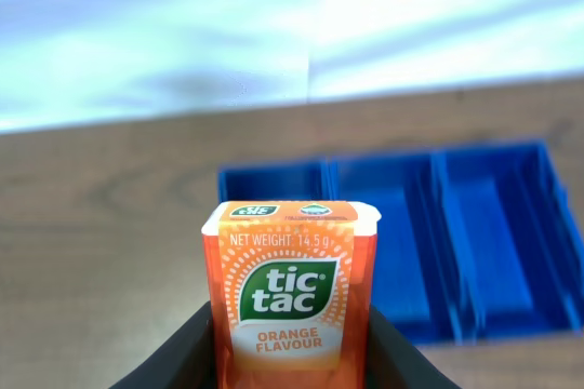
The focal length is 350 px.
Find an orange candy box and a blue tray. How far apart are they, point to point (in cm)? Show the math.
Orange candy box: pixel (291, 269), depth ≈ 6.8 cm
Blue tray: pixel (507, 322), depth ≈ 32.6 cm
Difference in the image plane ≈ 23.3 cm
Depth difference = 32.6 - 6.8 = 25.8 cm
Distance = sqrt(difference in the image plane^2 + depth difference^2) = sqrt(23.3^2 + 25.8^2) = 34.8 cm
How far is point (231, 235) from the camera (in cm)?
6.7
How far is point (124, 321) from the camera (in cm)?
34.9
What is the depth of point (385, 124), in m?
0.426
